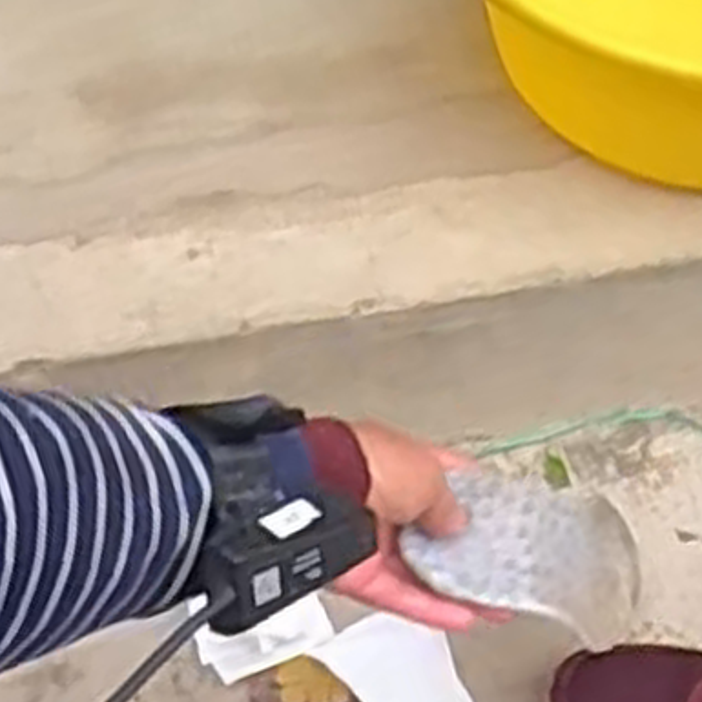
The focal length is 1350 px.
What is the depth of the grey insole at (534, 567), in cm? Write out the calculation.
Endpoints: (400, 535), (634, 618)
True size ~ 13.3 cm
Size in pixels = sqrt((634 - 400)**2 + (618 - 535)**2) = 248 px
Distance = focal length * true size / size in pixels = 1350 * 13.3 / 248 = 72.4 cm
